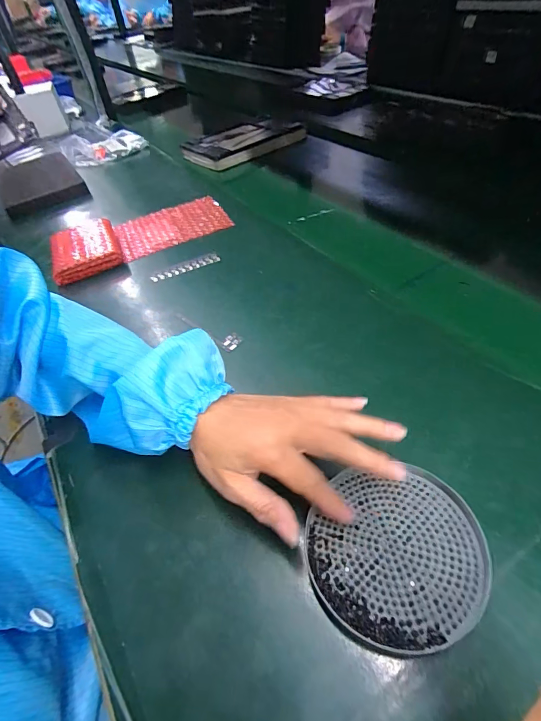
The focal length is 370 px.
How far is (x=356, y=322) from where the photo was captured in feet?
1.32

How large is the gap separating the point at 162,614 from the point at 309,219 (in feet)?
1.72

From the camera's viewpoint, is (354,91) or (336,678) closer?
(336,678)

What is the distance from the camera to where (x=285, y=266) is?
49.4 centimetres

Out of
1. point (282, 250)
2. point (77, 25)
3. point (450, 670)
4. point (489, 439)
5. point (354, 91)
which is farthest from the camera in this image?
point (354, 91)

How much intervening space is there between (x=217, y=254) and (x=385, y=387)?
306mm

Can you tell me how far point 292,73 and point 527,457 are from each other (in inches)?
55.84

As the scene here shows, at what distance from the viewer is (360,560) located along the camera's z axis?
250mm

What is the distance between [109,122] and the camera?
947 mm

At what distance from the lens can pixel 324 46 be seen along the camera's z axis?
4.425ft

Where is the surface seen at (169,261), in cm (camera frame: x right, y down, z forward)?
(-14.4, -14.1, 52.8)

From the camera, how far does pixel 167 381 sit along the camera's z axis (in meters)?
0.28

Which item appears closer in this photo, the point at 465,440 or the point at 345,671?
the point at 345,671

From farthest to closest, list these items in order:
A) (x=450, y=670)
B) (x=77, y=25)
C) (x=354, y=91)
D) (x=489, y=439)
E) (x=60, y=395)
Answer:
(x=354, y=91)
(x=77, y=25)
(x=60, y=395)
(x=489, y=439)
(x=450, y=670)

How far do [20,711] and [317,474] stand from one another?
23.9 cm

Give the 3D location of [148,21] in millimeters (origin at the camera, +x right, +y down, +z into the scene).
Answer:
(-666, -1851, 2019)

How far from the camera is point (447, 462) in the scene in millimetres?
289

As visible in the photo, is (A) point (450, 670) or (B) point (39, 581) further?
(B) point (39, 581)

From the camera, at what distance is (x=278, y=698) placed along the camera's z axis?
21.9 cm

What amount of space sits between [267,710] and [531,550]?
192mm

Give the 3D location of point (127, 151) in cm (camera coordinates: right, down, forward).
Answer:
(-31.6, -46.1, 81.7)

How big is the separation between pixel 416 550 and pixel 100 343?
28.1 cm

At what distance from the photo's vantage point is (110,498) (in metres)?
0.31
